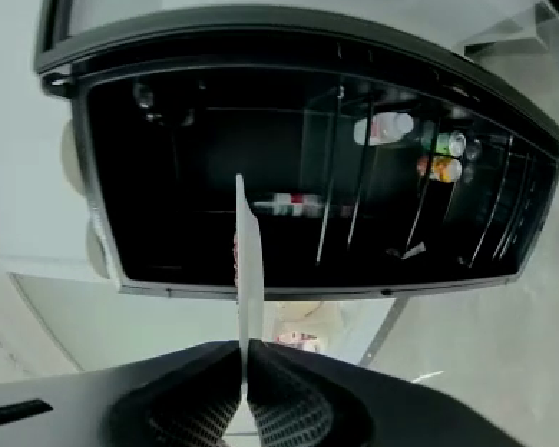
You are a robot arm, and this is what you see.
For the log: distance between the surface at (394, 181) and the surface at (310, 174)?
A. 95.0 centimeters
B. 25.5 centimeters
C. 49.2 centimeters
B

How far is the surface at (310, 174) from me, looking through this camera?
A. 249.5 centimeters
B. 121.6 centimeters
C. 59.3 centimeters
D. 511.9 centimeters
C

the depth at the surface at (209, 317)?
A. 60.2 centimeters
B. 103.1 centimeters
B

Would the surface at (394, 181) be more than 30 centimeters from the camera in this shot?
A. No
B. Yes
B

